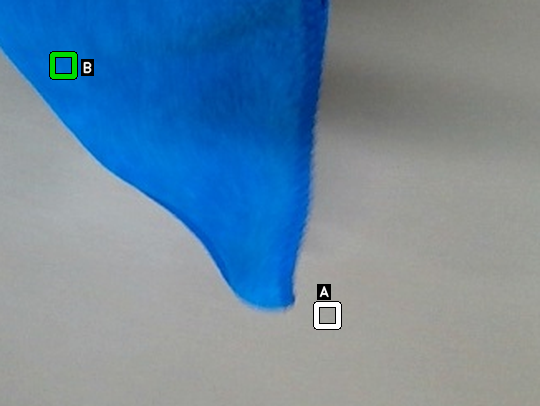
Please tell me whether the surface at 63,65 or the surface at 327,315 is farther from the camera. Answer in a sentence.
Out of the surface at 63,65 and the surface at 327,315, the one further from the camera is the surface at 327,315.

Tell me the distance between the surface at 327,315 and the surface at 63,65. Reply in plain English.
Straight-line distance, the surface at 327,315 to the surface at 63,65: 193 mm.

